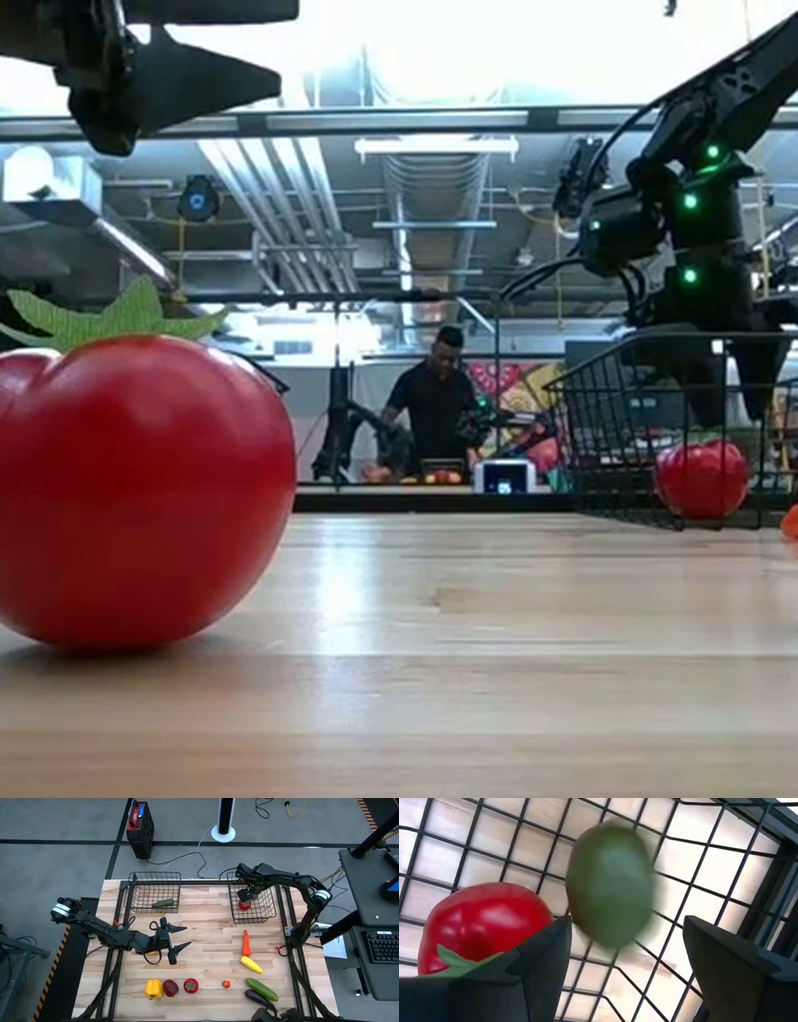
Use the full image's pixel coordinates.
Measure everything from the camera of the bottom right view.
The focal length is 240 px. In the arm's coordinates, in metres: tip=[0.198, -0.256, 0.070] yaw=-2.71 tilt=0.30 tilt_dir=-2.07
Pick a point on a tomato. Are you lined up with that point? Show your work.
Tomato: at (483, 928)
Where the gripper would land: (599, 894)
Offset right in the picture ≈ -0.067 m
Offset up in the picture ≈ 0.000 m
Picture right, in the arm's axes = (cos(yaw), sin(yaw)) = (cos(-2.71), sin(-2.71)) = (-0.908, -0.418)
Picture up, in the arm's axes = (-sin(yaw), cos(yaw)) = (0.418, -0.908)
Move = offset right · picture right + offset up · picture up = -0.067 · (-0.908, -0.418) + 0.000 · (0.418, -0.908) = (0.061, 0.028) m
Target = tip + move = (0.198, -0.256) + (0.061, 0.028) = (0.259, -0.228) m
Distance to move = √(0.061² + 0.028²) = 0.067 m
Lined up (within 0.02 m)? 0.067 ≥ 0.02, so no
